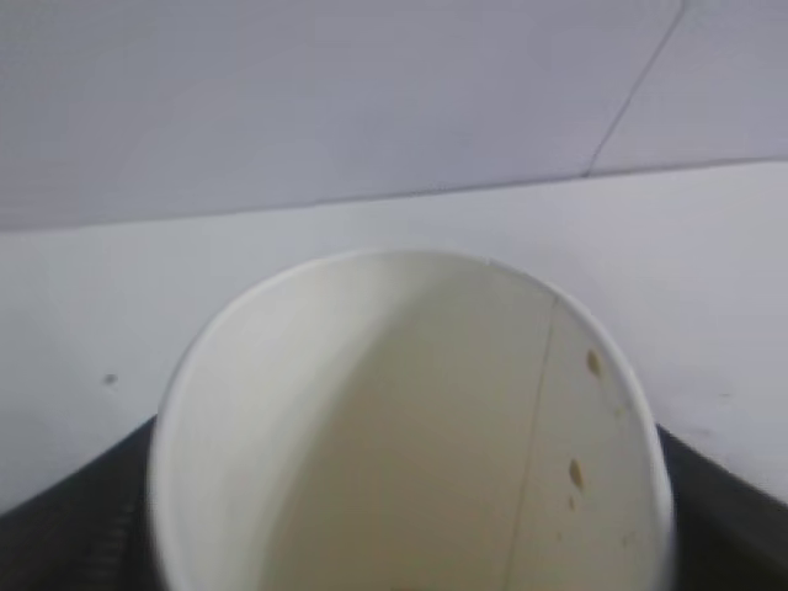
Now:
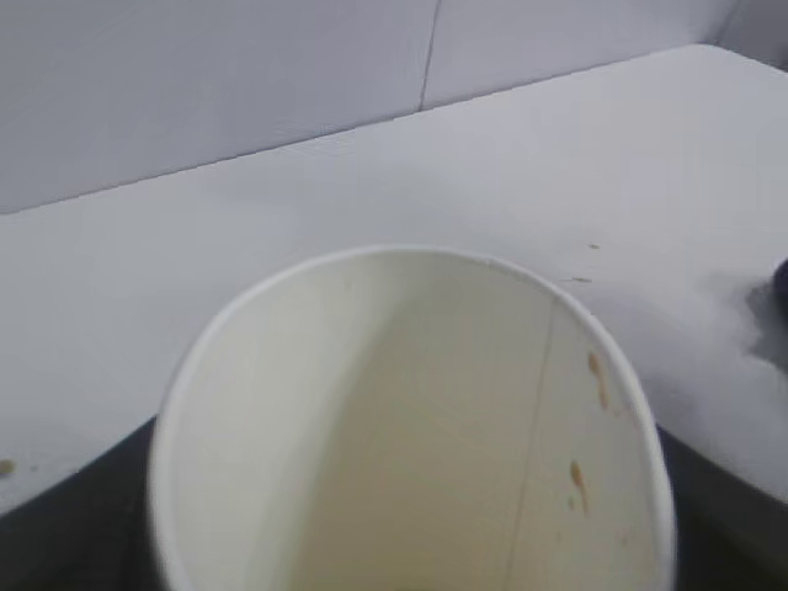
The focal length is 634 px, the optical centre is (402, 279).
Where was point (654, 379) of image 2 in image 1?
hidden
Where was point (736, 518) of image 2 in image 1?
on the gripper
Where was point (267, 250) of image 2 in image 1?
hidden
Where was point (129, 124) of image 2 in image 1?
[316, 165]
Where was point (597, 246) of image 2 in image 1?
[728, 391]
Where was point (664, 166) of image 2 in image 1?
out of view
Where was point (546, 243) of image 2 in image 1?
[676, 373]
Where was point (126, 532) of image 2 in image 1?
on the gripper
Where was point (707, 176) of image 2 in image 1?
out of view
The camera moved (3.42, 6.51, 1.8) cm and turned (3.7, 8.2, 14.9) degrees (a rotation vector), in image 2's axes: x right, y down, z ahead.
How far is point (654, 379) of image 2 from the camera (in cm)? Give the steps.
In image 1: hidden, so can't triangulate
Depth ≈ 29.6 cm
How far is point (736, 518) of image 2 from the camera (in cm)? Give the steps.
In image 1: it moves with the camera, so can't triangulate
Depth ≈ 7.5 cm
